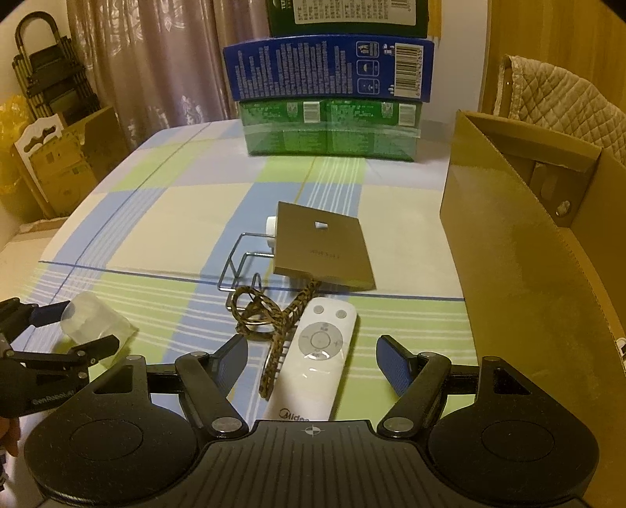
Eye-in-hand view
Estimate the camera's range to the spot at pixel x=71, y=198. A rough figure will do. Tell me briefly.
That's 90cm.
please estimate depth for the spot at pixel x=469, y=238
A rough figure will do. Tell me briefly.
Close to 22cm.
Let me know the depth of the spot at pixel x=192, y=64. A rough figure will do. Tell me briefly.
112cm from the camera.
Say which is more distant from the camera: the spot at pixel x=541, y=333 or the spot at pixel x=243, y=121. Tell me briefly.
The spot at pixel x=243, y=121 lies farther out.
Taking the spot at pixel x=409, y=247 as the reference, how far behind it is the spot at pixel x=232, y=134 in depth? A rough figure will do. Tell me briefly.
About 24cm further away.
